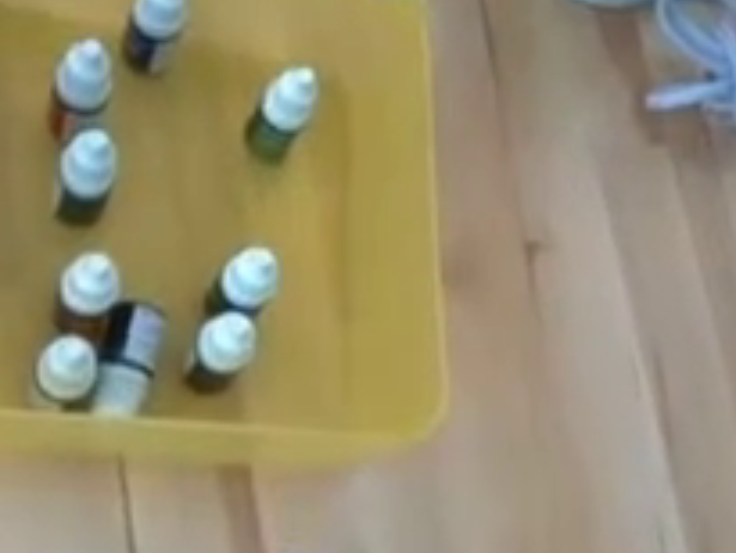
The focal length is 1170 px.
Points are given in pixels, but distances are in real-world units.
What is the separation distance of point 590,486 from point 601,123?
0.560ft

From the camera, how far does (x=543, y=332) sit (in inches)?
18.88

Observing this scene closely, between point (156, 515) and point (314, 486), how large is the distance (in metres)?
0.06

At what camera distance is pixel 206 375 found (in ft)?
1.32

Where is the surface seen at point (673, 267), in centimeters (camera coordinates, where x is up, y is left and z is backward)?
(0.4, -13.7, -51.6)

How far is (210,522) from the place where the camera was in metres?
0.40

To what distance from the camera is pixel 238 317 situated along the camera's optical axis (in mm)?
390

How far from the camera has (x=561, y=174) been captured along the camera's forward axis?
514 millimetres

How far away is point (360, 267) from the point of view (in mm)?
457

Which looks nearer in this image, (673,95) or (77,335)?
(77,335)

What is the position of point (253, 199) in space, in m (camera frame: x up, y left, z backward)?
(0.028, 0.043, -0.455)

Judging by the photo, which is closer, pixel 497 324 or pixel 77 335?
pixel 77 335

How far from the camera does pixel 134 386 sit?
39.1 centimetres

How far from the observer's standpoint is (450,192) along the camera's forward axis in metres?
0.49

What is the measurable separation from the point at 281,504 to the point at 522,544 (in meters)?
0.10

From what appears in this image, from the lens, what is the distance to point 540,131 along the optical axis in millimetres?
518

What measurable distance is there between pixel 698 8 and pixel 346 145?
0.643 feet

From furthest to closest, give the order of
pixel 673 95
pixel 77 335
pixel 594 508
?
pixel 673 95 > pixel 594 508 > pixel 77 335

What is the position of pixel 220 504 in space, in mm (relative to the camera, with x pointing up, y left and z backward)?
(-80, 51, -404)

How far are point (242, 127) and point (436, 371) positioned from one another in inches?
5.56

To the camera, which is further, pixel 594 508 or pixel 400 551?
pixel 594 508

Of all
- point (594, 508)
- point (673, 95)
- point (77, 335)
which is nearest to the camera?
point (77, 335)

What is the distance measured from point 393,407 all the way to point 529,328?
9.4cm
